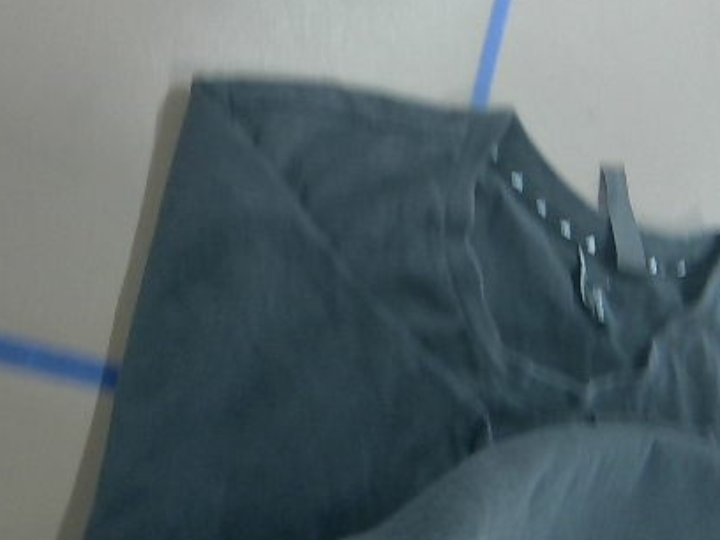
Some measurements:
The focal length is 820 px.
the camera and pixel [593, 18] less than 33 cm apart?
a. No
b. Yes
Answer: a
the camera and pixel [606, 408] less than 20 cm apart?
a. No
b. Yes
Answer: a
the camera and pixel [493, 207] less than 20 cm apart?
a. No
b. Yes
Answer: a
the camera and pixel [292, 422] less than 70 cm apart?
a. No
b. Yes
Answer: b
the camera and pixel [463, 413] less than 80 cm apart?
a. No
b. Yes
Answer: b
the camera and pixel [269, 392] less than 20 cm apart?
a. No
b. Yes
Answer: a
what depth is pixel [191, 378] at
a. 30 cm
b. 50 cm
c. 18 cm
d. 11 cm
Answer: a
